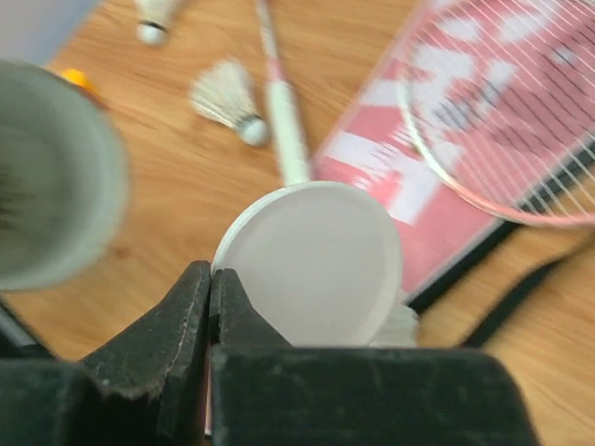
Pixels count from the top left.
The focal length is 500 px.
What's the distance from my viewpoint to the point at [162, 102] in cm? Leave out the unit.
57.0

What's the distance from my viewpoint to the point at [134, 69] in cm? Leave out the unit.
61.4

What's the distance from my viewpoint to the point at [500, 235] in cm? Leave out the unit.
38.3

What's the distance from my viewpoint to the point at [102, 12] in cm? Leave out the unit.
69.8

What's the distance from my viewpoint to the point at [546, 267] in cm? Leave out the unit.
36.5

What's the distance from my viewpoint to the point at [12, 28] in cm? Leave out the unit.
64.9

